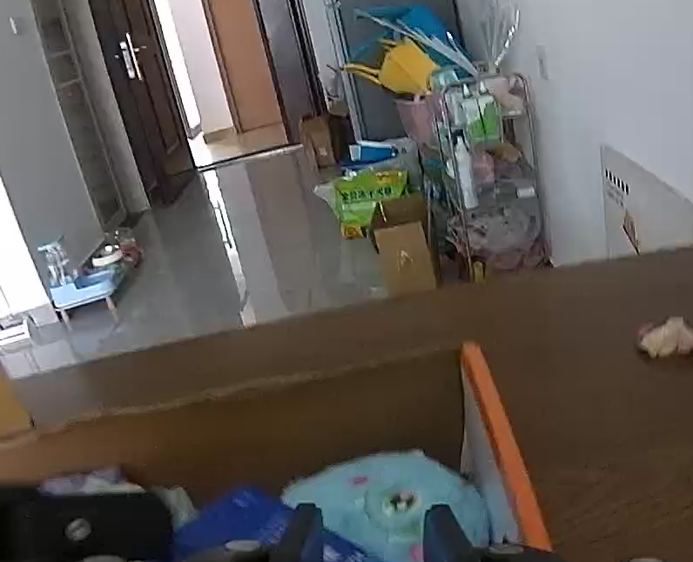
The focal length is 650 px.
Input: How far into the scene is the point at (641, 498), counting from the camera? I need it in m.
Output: Around 0.245 meters.
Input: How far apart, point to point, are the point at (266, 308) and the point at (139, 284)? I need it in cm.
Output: Best guess: 87.0 centimeters.
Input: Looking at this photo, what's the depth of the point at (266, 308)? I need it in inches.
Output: The point at (266, 308) sits about 94.6 inches away.
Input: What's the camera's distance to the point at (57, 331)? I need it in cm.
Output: 269.9 centimeters.
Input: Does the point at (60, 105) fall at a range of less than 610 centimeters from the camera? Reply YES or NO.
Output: YES
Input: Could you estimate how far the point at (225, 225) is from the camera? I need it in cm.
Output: About 339.6 centimeters.
